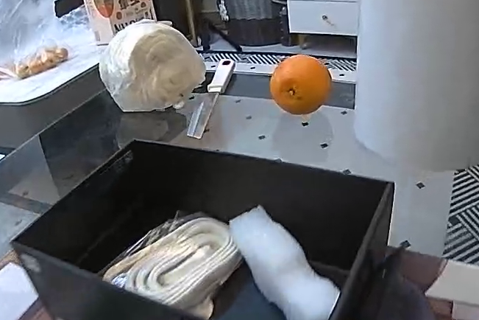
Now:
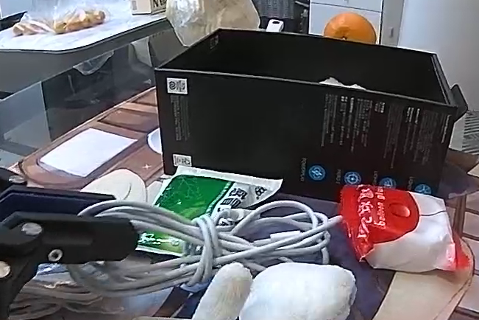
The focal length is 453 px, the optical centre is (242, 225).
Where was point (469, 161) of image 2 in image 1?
[429, 272]
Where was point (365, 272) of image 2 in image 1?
out of view
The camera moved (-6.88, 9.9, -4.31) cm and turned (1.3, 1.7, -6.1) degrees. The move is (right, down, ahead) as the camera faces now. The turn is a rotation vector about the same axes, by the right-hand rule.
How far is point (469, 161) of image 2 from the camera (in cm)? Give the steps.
Same point in image 1: (429, 272)
Lens distortion: too large to triangulate
Estimated depth ≈ 32.1 cm
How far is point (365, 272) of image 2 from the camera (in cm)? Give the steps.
Same point in image 1: out of view, so can't triangulate
Estimated depth ≈ 22.4 cm
